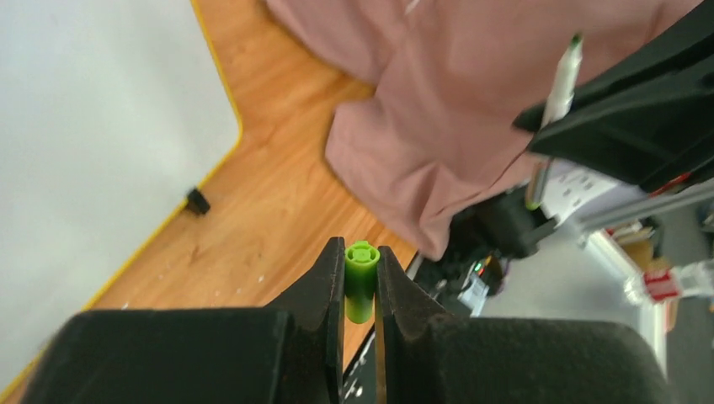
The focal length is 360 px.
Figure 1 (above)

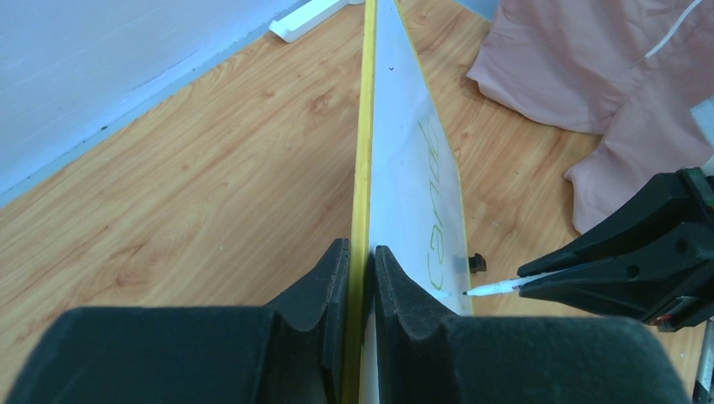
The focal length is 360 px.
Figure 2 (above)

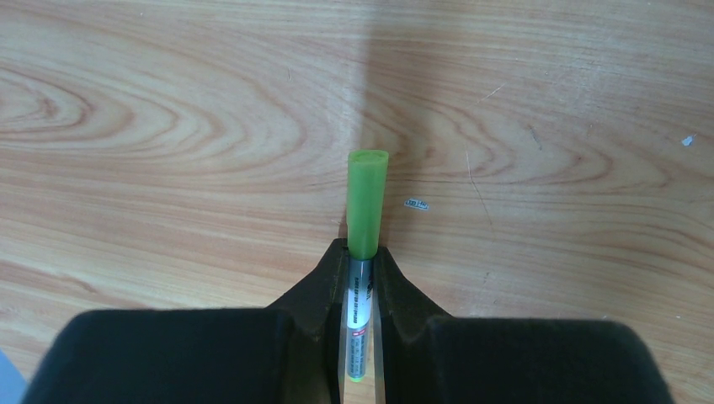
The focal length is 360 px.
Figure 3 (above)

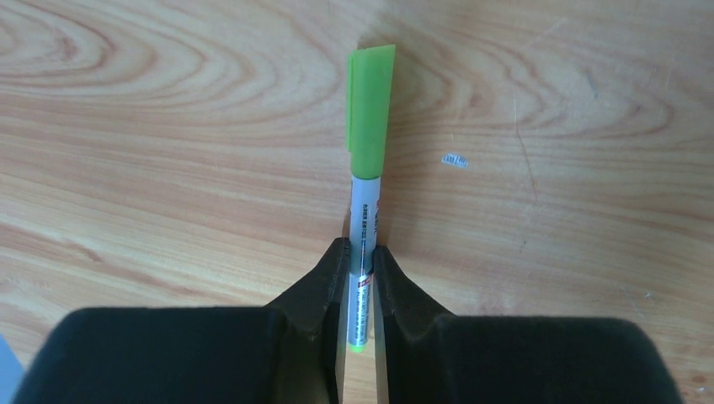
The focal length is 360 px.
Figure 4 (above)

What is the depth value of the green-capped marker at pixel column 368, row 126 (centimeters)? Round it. 12
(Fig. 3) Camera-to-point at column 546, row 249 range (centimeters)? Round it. 14
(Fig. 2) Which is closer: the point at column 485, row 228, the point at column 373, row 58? point at column 373, row 58
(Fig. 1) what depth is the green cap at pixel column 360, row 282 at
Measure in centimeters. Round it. 12
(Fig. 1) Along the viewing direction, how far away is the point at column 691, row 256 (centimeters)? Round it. 314
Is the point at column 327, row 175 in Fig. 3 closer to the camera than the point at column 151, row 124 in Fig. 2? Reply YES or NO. YES
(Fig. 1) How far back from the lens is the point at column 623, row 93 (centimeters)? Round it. 18
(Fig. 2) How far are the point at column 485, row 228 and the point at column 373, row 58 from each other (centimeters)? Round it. 32
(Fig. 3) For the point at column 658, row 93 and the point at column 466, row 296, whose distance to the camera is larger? point at column 466, row 296
